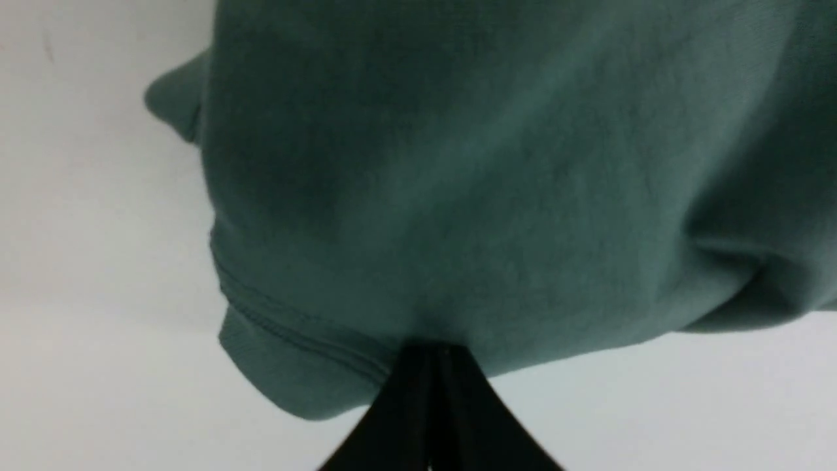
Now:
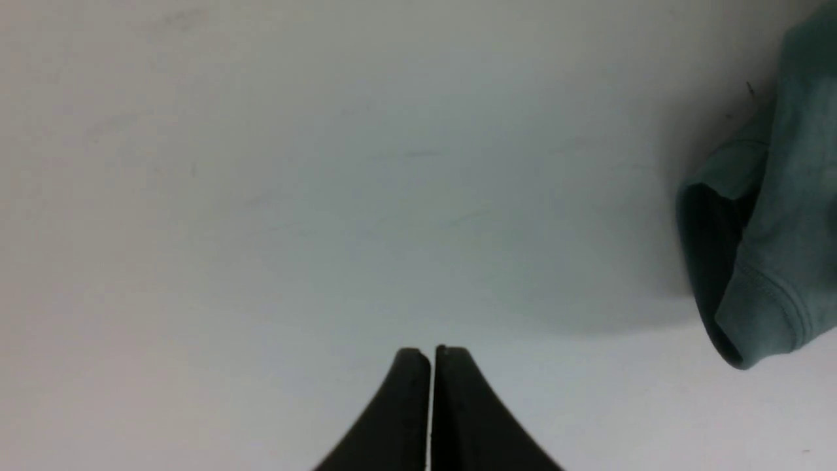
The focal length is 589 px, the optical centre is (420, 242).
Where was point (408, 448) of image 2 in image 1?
on the gripper
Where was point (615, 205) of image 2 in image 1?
out of view
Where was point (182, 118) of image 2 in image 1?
out of view
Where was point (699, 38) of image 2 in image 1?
out of view
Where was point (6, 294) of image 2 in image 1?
out of view
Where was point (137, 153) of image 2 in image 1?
out of view
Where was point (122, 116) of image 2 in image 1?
out of view
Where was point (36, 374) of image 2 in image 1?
out of view
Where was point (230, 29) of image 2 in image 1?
out of view
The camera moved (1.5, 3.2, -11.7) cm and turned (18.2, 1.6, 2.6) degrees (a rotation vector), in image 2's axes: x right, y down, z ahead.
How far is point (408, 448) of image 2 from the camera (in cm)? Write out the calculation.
Same point in image 1: it moves with the camera, so can't triangulate
Depth: about 7.9 cm
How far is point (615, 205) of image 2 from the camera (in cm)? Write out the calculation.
Same point in image 1: out of view, so can't triangulate
Depth: about 25.8 cm
